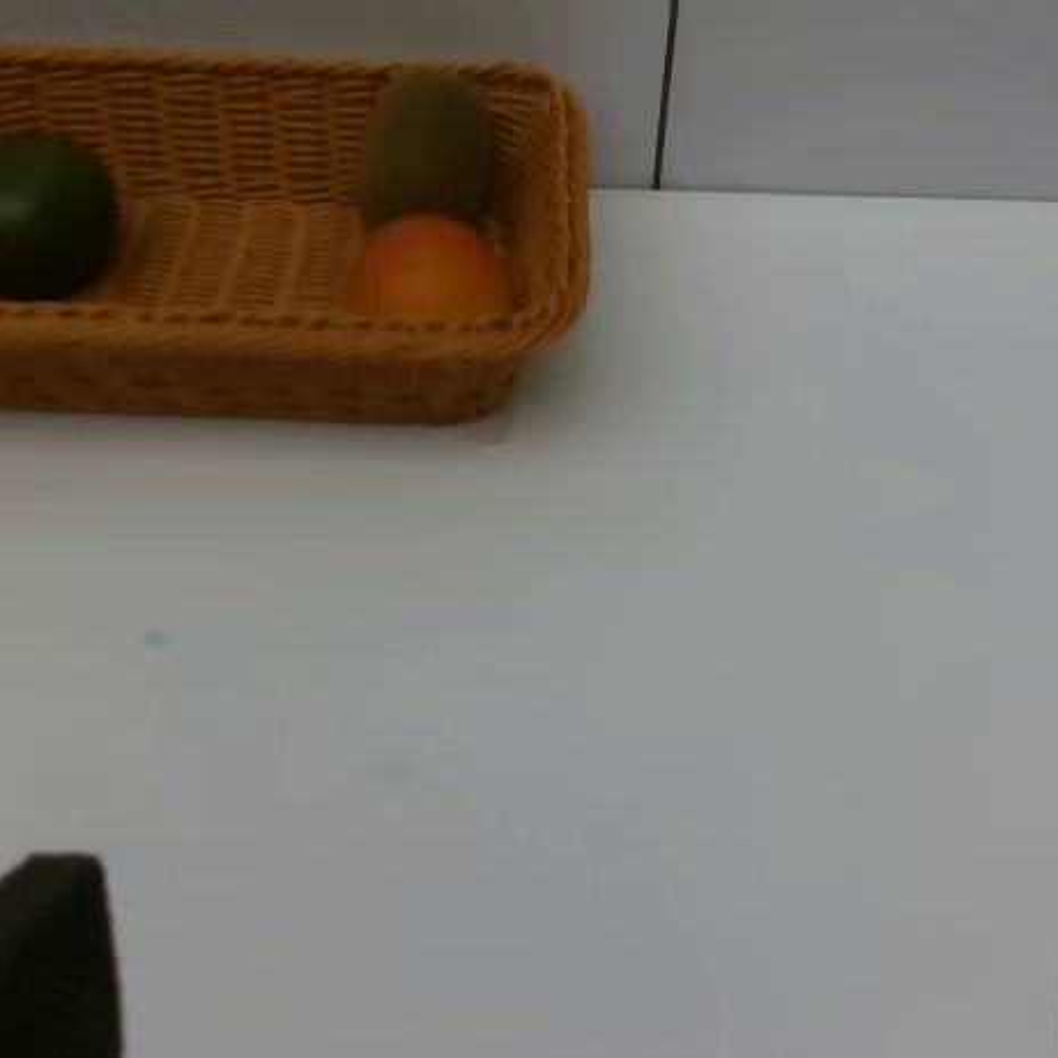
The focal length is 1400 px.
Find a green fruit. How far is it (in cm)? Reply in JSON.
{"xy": [35, 212], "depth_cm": 56.7}
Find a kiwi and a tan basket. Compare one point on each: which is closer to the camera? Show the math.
Kiwi: at (428, 136), depth ≈ 60.0 cm
Tan basket: at (215, 316), depth ≈ 51.7 cm
Compare the depths: 51.7 < 60.0
Answer: tan basket
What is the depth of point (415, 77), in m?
0.612
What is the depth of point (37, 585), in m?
0.498
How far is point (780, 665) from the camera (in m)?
0.489
